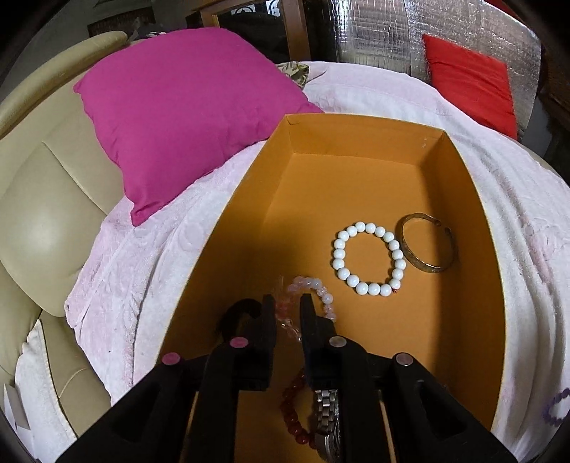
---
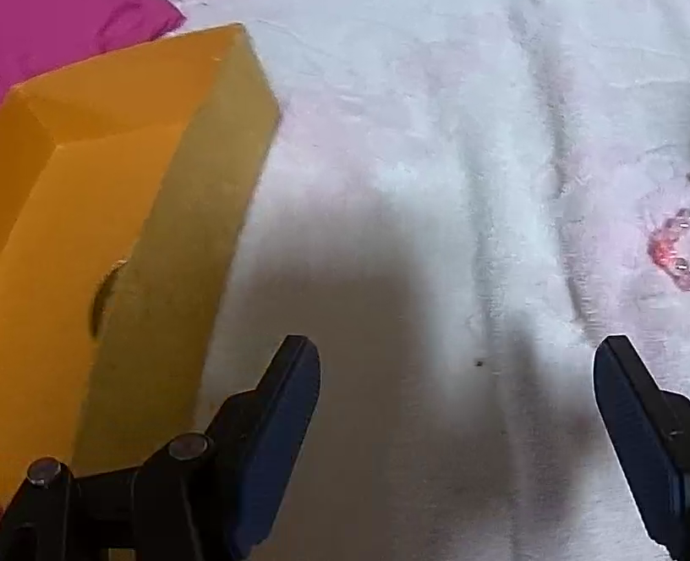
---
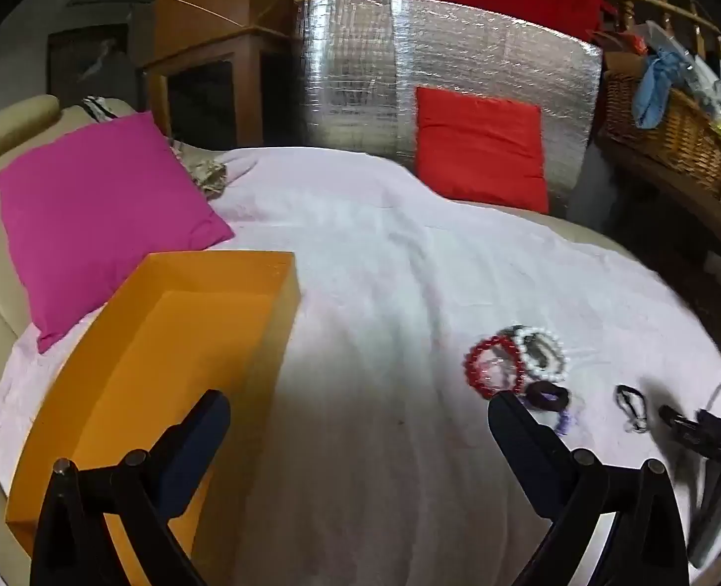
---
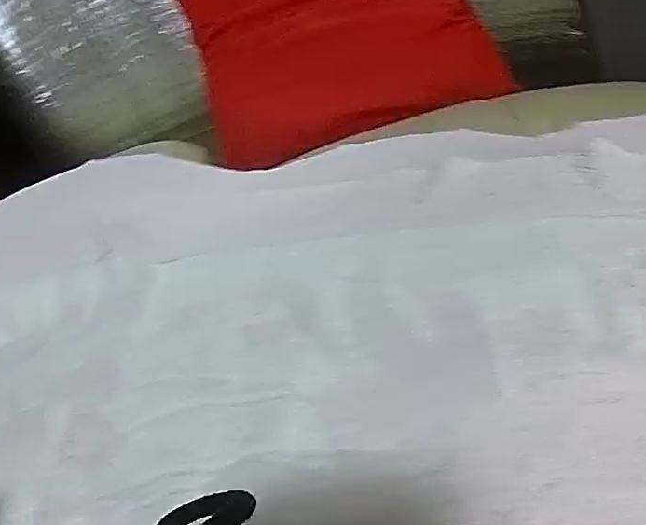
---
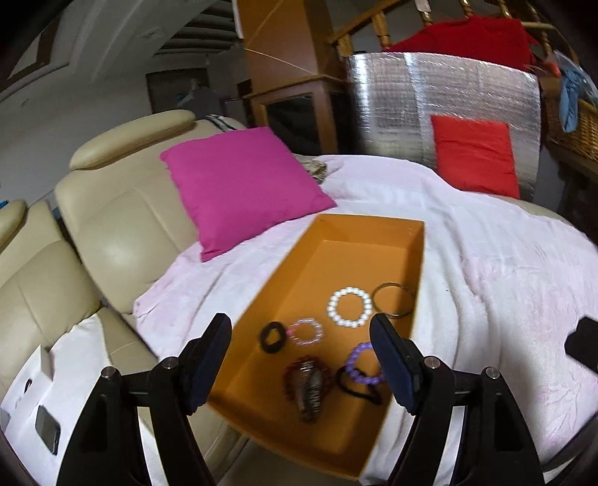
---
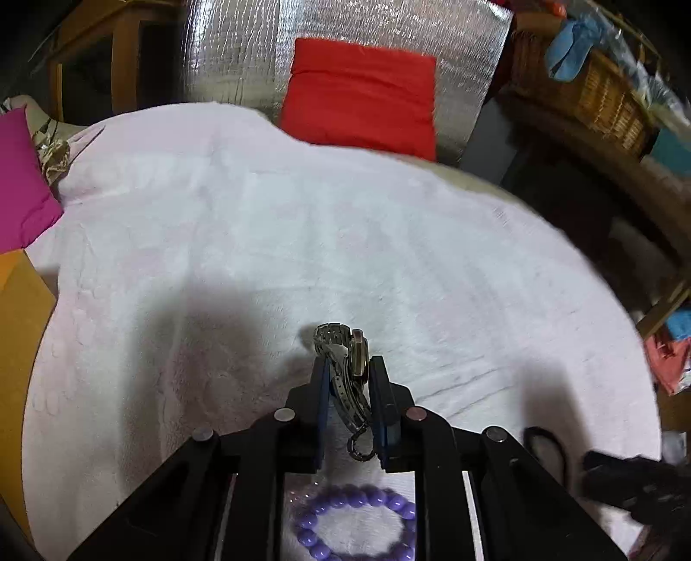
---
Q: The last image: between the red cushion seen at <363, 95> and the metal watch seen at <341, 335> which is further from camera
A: The red cushion
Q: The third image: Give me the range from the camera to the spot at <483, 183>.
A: 71.8 centimeters
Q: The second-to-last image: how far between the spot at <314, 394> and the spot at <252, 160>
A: 55.9 centimeters
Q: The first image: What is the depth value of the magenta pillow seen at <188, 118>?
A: 24.4 centimeters
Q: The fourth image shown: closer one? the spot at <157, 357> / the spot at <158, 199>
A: The spot at <157, 357>
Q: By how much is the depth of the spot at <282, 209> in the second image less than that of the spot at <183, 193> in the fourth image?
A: 33.0 centimeters
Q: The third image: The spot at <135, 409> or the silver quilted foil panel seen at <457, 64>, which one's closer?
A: The spot at <135, 409>
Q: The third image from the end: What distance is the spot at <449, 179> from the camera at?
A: 42.4 centimeters
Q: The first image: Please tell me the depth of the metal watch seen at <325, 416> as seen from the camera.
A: 10.3 centimeters
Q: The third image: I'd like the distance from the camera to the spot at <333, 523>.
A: 16.2 centimeters
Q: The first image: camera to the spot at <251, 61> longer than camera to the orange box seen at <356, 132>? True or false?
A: True
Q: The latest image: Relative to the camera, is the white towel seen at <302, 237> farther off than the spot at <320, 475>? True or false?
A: True
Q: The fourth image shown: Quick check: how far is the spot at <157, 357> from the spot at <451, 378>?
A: 19.7 centimeters
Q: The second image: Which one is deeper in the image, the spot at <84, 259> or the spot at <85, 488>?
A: The spot at <84, 259>
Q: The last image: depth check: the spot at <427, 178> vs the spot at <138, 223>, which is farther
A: The spot at <427, 178>
